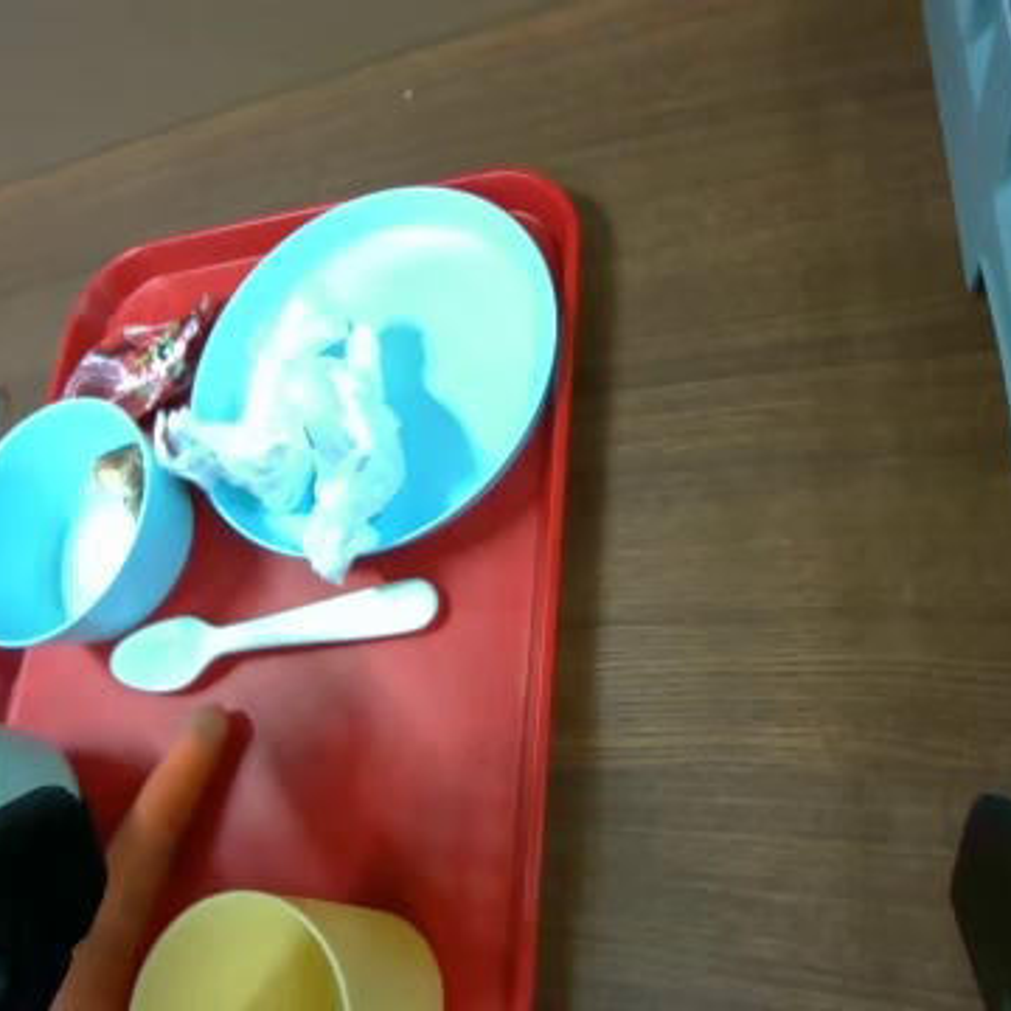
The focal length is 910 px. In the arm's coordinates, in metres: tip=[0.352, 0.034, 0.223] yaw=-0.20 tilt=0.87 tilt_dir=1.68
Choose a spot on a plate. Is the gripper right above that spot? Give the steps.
Plate: at (425, 265)
Spot straight below the gripper: (763, 863)
Gap right in the image ≈ -0.132 m
Gap up in the image ≈ 0.265 m
Image right, in the arm's axes = (cos(yaw), sin(yaw)) = (cos(-0.20), sin(-0.20)) = (0.980, -0.199)
Image up, in the arm's axes = (-sin(yaw), cos(yaw)) = (0.199, 0.980)
Move = gap right × image right + gap up × image up = -0.132 × (0.980, -0.199) + 0.265 × (0.199, 0.980) = (-0.077, 0.286) m
Target = tip + move = (0.352, 0.034) + (-0.077, 0.286) = (0.275, 0.320) m
Length of the move = √((-0.077)² + 0.286²) = 0.296 m
Lined up (within 0.02 m)? 0.296 ≥ 0.02, so no
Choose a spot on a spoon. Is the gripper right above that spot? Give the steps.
Spoon: at (169, 650)
Spot straight below the gripper: (763, 863)
Gap right in the image ≈ -0.247 m
Gap up in the image ≈ 0.088 m
Image right, in the arm's axes = (cos(yaw), sin(yaw)) = (cos(-0.20), sin(-0.20)) = (0.980, -0.199)
Image up, in the arm's axes = (-sin(yaw), cos(yaw)) = (0.199, 0.980)
Move = gap right × image right + gap up × image up = -0.247 × (0.980, -0.199) + 0.088 × (0.199, 0.980) = (-0.225, 0.135) m
Target = tip + move = (0.352, 0.034) + (-0.225, 0.135) = (0.127, 0.169) m
Length of the move = √((-0.225)² + 0.135²) = 0.262 m
Lined up (within 0.02 m)? 0.262 ≥ 0.02, so no
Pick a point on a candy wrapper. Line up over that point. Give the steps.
Candy wrapper: at (139, 366)
Spot straight below the gripper: (763, 863)
Gap right in the image ≈ -0.294 m
Gap up in the image ≈ 0.240 m
Image right, in the arm's axes = (cos(yaw), sin(yaw)) = (cos(-0.20), sin(-0.20)) = (0.980, -0.199)
Image up, in the arm's axes = (-sin(yaw), cos(yaw)) = (0.199, 0.980)
Move = gap right × image right + gap up × image up = -0.294 × (0.980, -0.199) + 0.240 × (0.199, 0.980) = (-0.240, 0.294) m
Target = tip + move = (0.352, 0.034) + (-0.240, 0.294) = (0.112, 0.328) m
Length of the move = √((-0.240)² + 0.294²) = 0.380 m
Lined up already (within 0.02 m)? 0.380 ≥ 0.02, so no
